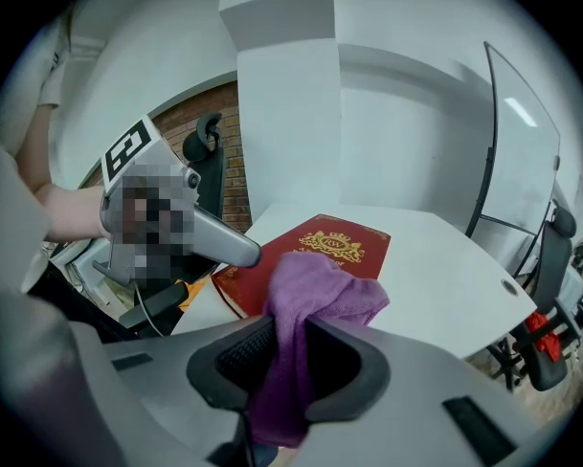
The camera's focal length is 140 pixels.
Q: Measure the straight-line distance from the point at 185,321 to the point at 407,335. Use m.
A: Roughly 0.299 meters
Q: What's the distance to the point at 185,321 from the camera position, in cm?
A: Roughly 15.5 centimeters
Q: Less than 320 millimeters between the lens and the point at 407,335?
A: Yes
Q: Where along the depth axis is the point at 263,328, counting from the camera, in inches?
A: Roughly 3.2 inches
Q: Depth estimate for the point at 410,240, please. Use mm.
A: Roughly 334 millimeters
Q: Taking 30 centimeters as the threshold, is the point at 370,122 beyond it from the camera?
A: Yes
